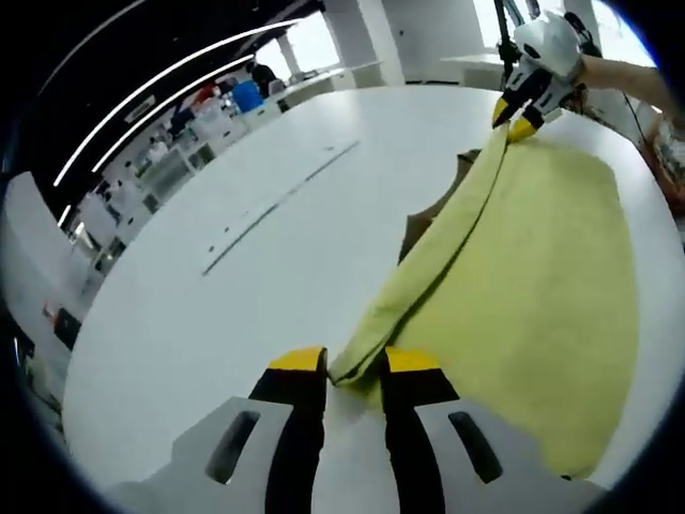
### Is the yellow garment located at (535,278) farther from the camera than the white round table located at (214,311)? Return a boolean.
false

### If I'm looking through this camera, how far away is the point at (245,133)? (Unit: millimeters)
It's 1768 mm away.

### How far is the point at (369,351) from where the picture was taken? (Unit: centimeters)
Depth: 10.9 cm.

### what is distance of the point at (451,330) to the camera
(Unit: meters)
Depth: 0.116 m.

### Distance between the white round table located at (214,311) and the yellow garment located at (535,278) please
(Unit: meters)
Just about 0.268 m.

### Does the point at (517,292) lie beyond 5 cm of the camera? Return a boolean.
true

